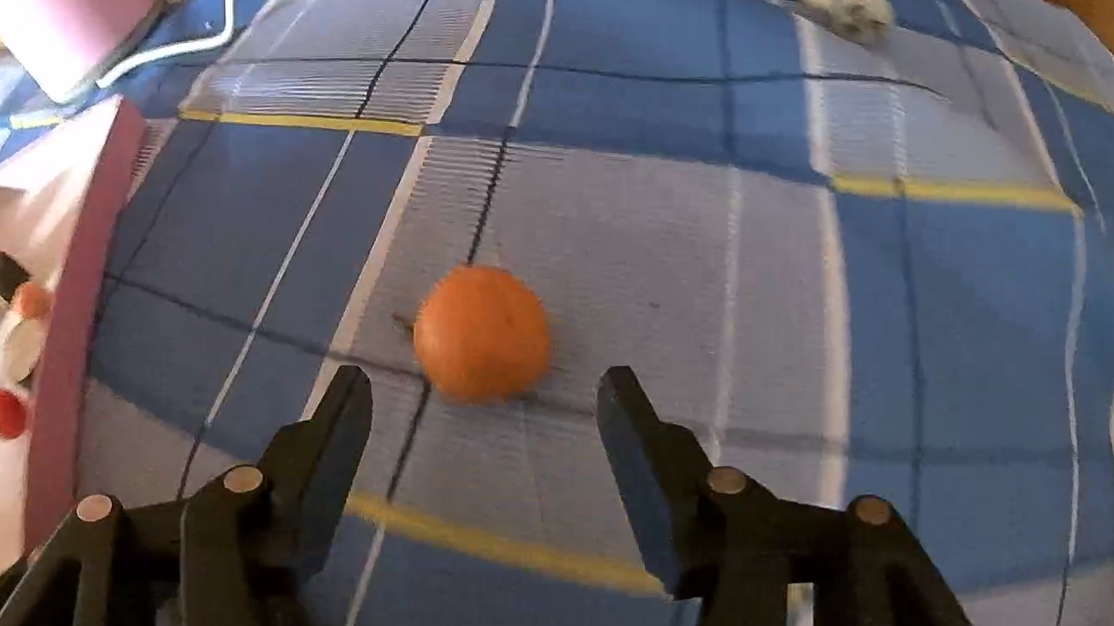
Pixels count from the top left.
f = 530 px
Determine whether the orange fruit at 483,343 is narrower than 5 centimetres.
yes
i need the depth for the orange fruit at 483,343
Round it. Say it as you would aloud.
fourteen centimetres
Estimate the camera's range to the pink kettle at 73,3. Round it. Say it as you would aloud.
thirty centimetres
